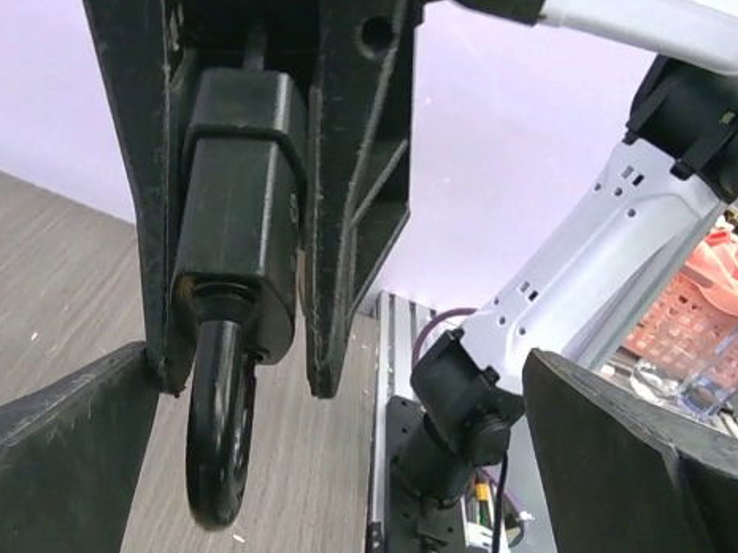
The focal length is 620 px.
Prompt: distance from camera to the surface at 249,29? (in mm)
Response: 156 mm

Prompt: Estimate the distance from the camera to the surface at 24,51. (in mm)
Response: 682 mm

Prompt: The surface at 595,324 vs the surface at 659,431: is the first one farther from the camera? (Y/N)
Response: Y

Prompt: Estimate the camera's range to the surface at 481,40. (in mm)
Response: 669 mm

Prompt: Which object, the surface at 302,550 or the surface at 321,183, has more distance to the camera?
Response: the surface at 302,550

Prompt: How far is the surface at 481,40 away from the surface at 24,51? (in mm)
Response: 505 mm

